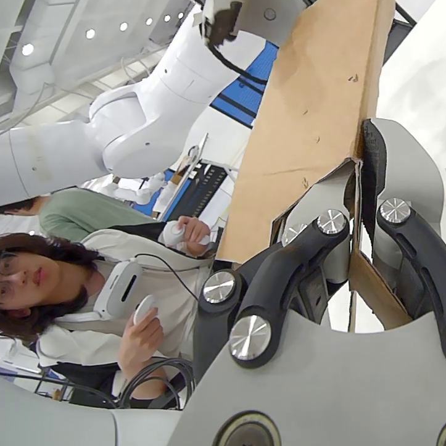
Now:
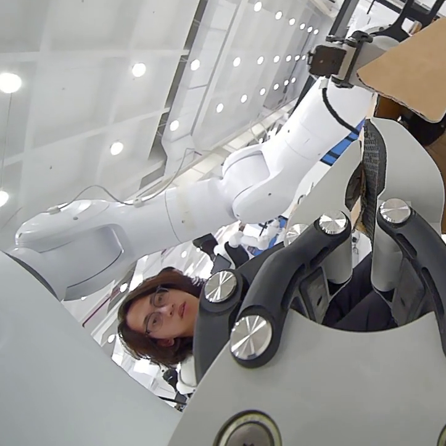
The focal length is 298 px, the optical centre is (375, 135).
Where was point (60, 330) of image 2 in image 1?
out of view
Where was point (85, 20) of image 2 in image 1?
out of view
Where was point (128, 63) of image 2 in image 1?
out of view
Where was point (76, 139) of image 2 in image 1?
out of view
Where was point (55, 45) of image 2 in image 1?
out of view
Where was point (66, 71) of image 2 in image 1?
out of view
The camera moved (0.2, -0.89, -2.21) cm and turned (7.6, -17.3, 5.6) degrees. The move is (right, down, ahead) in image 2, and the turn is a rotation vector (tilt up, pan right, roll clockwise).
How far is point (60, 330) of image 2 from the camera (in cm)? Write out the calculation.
Match in image 1: out of view, so can't triangulate
Estimated depth ~ 26.9 cm
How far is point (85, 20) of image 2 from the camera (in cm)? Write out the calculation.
Match in image 1: out of view, so can't triangulate
Estimated depth ~ 287.1 cm
